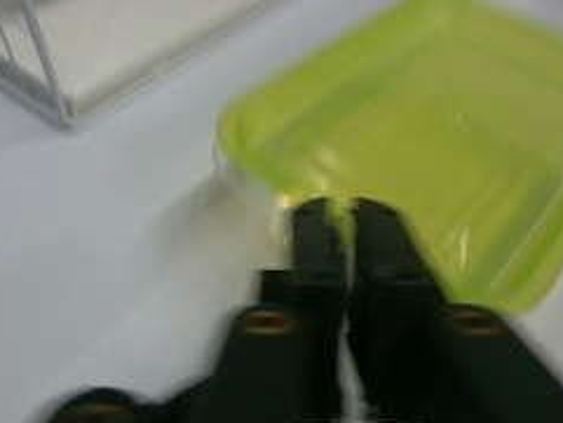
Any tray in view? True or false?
True.
